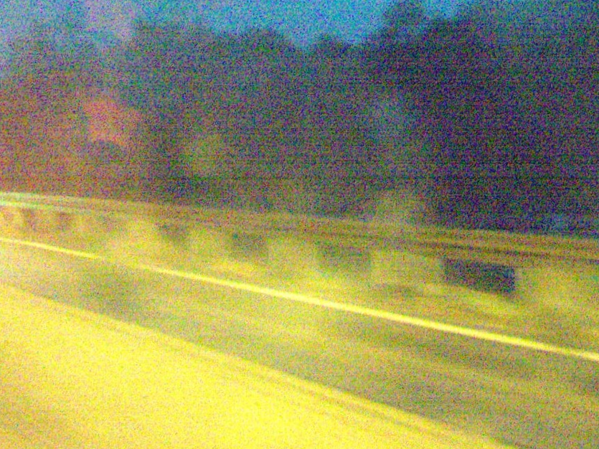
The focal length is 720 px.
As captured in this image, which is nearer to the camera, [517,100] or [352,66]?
[517,100]

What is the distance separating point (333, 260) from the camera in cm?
2952

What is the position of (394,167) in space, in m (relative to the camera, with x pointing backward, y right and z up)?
(-60.93, 8.03, 4.68)

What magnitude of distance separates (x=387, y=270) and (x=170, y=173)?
28548 millimetres

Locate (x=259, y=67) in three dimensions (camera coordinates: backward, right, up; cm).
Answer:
(-6725, -367, 1412)

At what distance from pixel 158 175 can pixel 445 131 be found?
24.9 metres

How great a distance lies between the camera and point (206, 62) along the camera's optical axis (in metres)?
79.7

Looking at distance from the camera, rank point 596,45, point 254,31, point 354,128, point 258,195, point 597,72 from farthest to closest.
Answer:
point 354,128 → point 254,31 → point 258,195 → point 597,72 → point 596,45

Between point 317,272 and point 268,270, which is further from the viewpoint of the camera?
point 268,270

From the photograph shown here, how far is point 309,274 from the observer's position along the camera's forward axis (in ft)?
100

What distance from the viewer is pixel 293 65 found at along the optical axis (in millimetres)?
62202

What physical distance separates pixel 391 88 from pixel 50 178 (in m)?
25.9

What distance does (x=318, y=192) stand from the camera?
161ft

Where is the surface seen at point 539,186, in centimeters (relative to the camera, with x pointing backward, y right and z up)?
(-3201, 1110, 163)

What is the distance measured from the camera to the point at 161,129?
44577 millimetres

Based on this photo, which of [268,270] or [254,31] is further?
[254,31]

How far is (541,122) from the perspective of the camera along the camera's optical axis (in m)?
30.4

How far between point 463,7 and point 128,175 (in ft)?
110

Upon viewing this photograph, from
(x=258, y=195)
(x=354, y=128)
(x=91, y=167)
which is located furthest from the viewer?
(x=354, y=128)

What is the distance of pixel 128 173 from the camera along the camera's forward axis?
154ft

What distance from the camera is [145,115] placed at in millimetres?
42447

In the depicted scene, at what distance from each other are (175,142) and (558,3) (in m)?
24.2

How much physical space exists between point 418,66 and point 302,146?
1970 centimetres
